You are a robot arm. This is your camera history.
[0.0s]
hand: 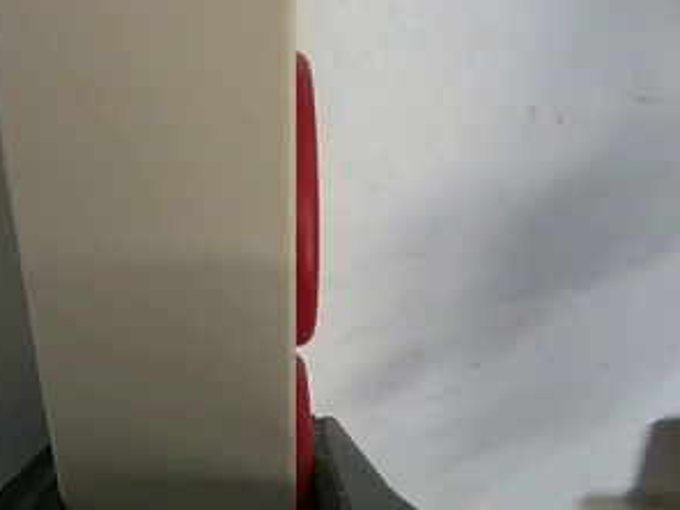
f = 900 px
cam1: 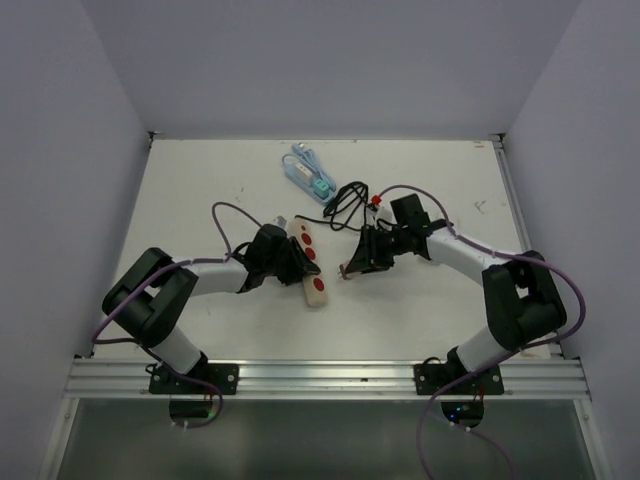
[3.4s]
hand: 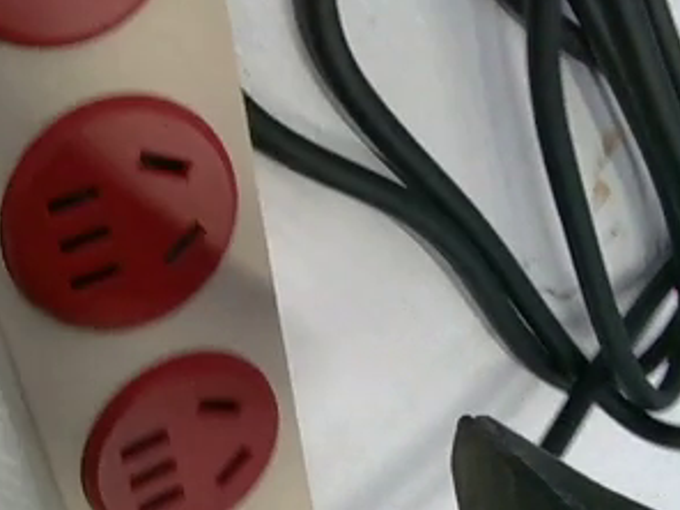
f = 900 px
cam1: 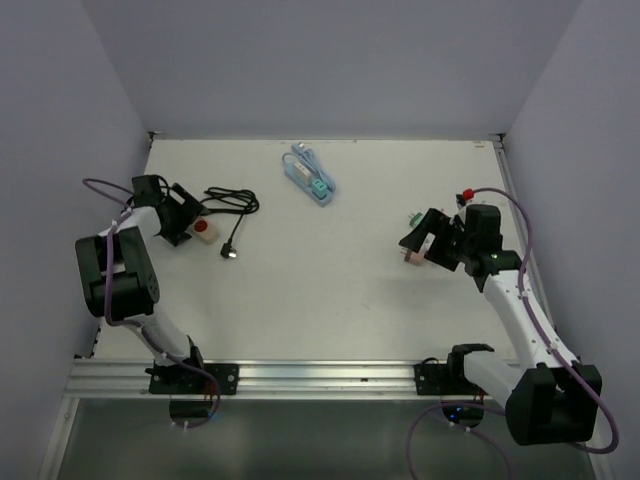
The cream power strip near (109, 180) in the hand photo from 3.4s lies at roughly 12.2 cm from the camera.
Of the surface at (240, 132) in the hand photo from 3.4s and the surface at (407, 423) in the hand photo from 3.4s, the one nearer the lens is the surface at (240, 132) in the hand photo from 3.4s.
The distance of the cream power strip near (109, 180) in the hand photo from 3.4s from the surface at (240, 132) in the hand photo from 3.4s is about 2.3 cm.
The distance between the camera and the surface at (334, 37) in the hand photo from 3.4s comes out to 16.7 cm.
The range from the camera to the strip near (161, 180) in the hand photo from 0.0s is 8.3 cm.
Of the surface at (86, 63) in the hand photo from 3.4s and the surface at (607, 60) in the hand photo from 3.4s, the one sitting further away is the surface at (607, 60) in the hand photo from 3.4s.
